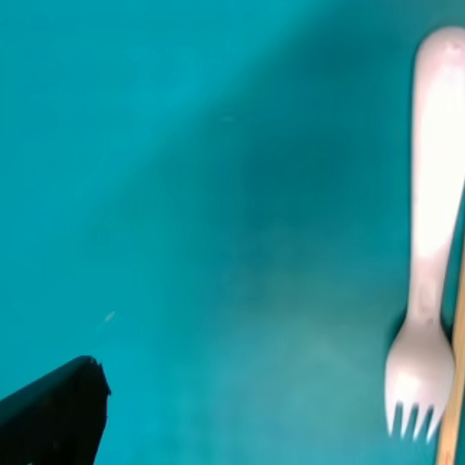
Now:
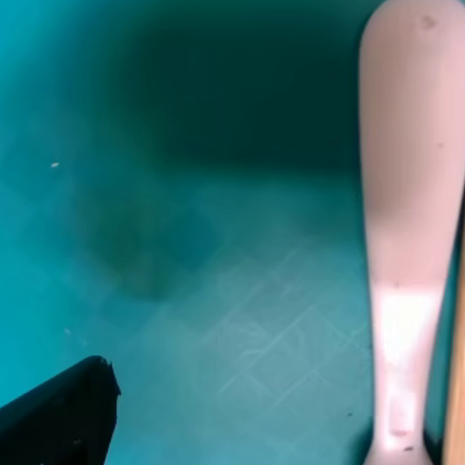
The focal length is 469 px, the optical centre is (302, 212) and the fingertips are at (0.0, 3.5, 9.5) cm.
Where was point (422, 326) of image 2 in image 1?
[443, 233]
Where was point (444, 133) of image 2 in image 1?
[462, 113]
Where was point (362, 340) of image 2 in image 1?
[403, 246]
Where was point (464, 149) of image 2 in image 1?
out of view
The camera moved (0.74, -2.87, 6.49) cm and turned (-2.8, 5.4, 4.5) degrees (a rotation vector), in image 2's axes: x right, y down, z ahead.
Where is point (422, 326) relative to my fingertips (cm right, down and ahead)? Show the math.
In image 1: (443, 233)
Lens distortion: small
Corrected for the turn = (443, 233) rotated by (2.8, -5.4, -4.5) degrees = (396, 201)
Disparity in y = 201 - 326 = -125 px
Pixels from centre = 201 - 212 = -11 px
Depth = (focal length * move down - pixels from centre * move ahead) / disparity = (469 * (-2.87) - (-11) * 6.49) / (-125) = (-1346.03 - (-71.39)) / (-125) = -1274.64 / (-125) = 10.2 cm
Right of the camera = (x - centre x) * depth / focal length = (422 - 302) * 10.2 / 469 = 2.6 cm
Down from the camera = (y - centre y) * depth / focal length = (326 - 212) * 10.2 / 469 = 2.5 cm
From the fingertips = (right, down, depth) - fingertips = (2.6, 2.5, 10.2) - (0.0, 3.5, 9.5) = (2.6, -1.0, 0.7) cm
Would the fingertips close on that exact spot? maybe
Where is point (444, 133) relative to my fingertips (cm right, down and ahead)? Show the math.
In image 1: (462, 113)
Lens distortion: small
Corrected for the turn = (462, 113) rotated by (2.8, -5.4, -4.5) degrees = (407, 81)
Disparity in y = 81 - 133 = -52 px
Pixels from centre = 81 - 212 = -131 px
Depth = (focal length * move down - pixels from centre * move ahead) / disparity = (469 * (-2.87) - (-131) * 6.49) / (-52) = (-1346.03 - (-850.19)) / (-52) = -495.84 / (-52) = 9.5 cm
Right of the camera = (x - centre x) * depth / focal length = (444 - 302) * 9.5 / 469 = 2.9 cm
Down from the camera = (y - centre y) * depth / focal length = (133 - 212) * 9.5 / 469 = -1.6 cm
From the fingertips = (right, down, depth) - fingertips = (2.9, -1.6, 9.5) - (0.0, 3.5, 9.5) = (2.9, -5.1, 0.0) cm
Would the fingertips close on that exact spot? no
